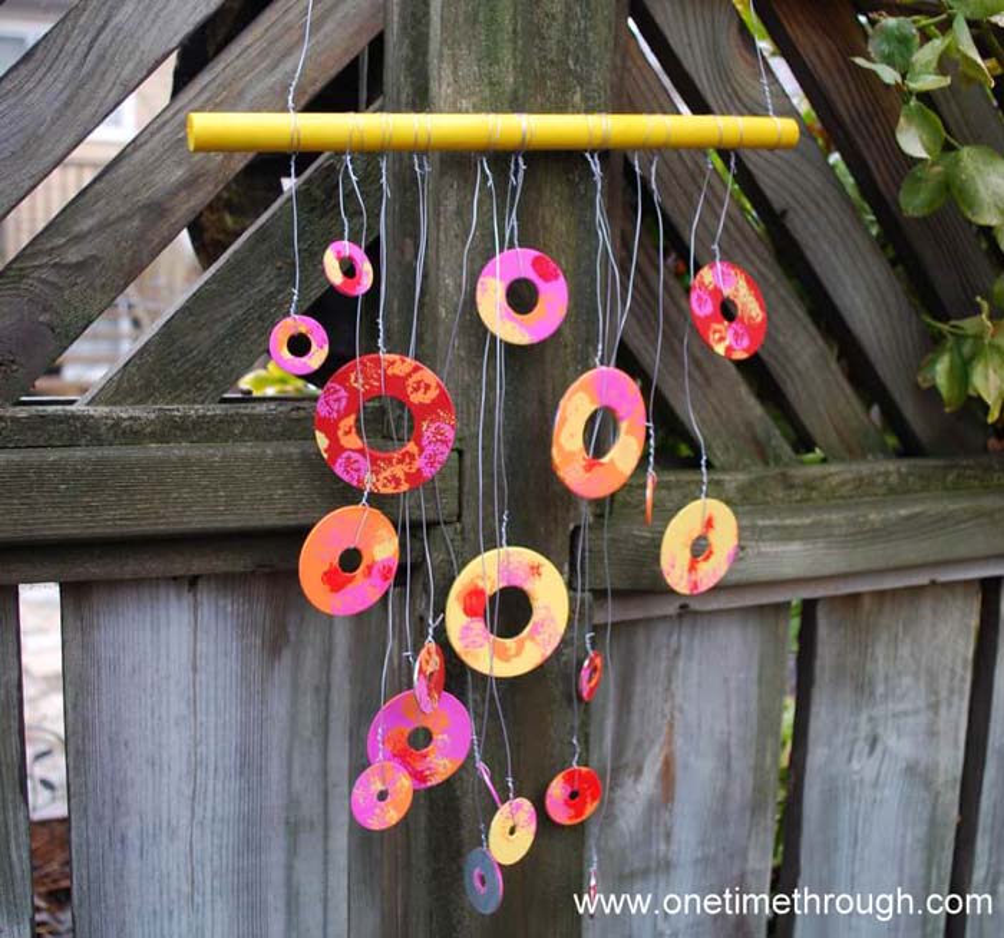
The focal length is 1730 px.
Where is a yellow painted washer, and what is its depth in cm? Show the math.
Location: (476, 605)
Endpoints: (476, 670), (535, 552)
Span in the image = √((535 - 476)² + (670 - 552)²) = 132 px
Real span ≈ 4.8 cm
Distance = focal length · real span / span in the image = 1730 · 4.8 / 132 = 62.9 cm
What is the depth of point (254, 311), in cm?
65.3
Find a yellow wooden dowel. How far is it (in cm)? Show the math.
Location: (481, 134)
Endpoints: (188, 134), (795, 129)
Span in the image = √((795 - 188)² + (134 - 129)²) = 607 px
Real span ≈ 21.3 cm
Distance = focal length · real span / span in the image = 1730 · 21.3 / 607 = 60.7 cm
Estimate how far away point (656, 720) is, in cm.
76.1
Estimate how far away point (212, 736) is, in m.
0.683
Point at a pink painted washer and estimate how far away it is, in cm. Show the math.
Location: (433, 752)
Endpoints: (370, 730), (469, 745)
Span in the image = √((469 - 370)² + (745 - 730)²) = 100 px
Real span ≈ 3.6 cm
Distance = focal length · real span / span in the image = 1730 · 3.6 / 100 = 62.3 cm
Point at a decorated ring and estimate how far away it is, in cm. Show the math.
Location: (350, 436)
Endpoints: (323, 390), (448, 456)
Span in the image = √((448 - 323)² + (456 - 390)²) = 141 px
Real span ≈ 5.0 cm
Distance = focal length · real span / span in the image = 1730 · 5.0 / 141 = 61.3 cm
